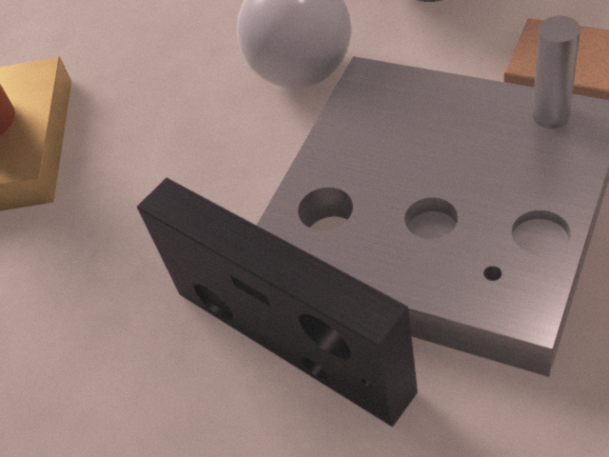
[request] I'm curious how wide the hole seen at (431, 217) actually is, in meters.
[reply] 0.025 meters
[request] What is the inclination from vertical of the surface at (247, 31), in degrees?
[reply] 28°
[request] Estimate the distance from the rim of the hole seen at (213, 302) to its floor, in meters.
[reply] 0.003 meters
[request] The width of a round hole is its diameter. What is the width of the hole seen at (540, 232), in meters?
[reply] 0.026 meters
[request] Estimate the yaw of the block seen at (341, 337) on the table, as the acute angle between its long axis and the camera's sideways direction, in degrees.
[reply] 38°
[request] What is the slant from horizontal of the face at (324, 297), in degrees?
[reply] 0°
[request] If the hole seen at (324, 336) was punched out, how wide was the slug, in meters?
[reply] 0.026 meters
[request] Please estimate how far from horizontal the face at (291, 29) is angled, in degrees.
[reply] 50°
